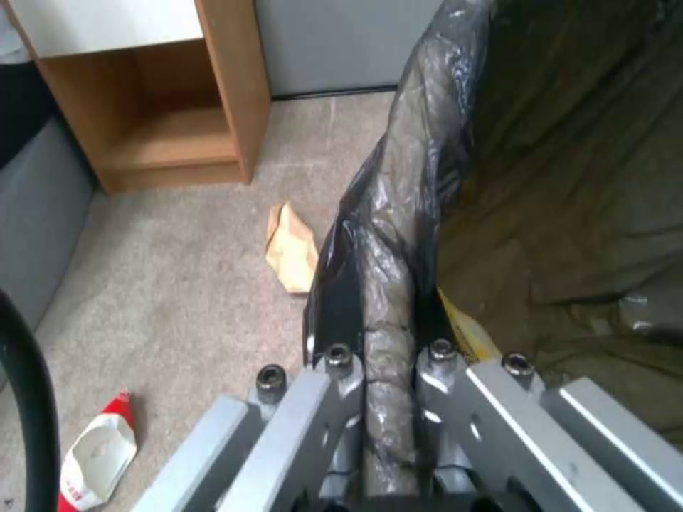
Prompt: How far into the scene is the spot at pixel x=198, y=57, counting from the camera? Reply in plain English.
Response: Looks like 40.6in.

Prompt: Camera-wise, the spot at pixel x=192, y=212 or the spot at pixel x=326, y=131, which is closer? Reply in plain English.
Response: The spot at pixel x=192, y=212 is closer.

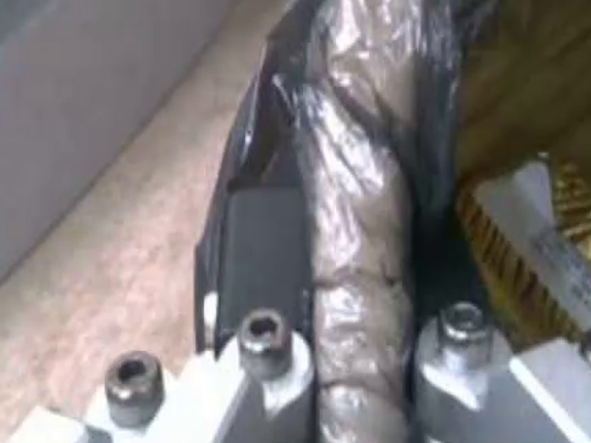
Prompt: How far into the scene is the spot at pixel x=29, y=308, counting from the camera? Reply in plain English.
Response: Looks like 23.5in.

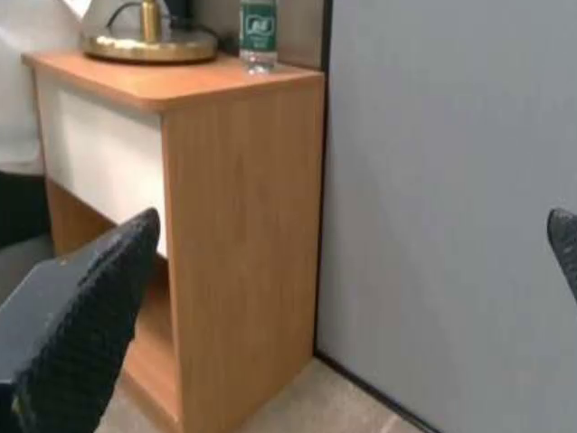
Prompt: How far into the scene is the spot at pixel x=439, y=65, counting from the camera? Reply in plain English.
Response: Looks like 23.6in.

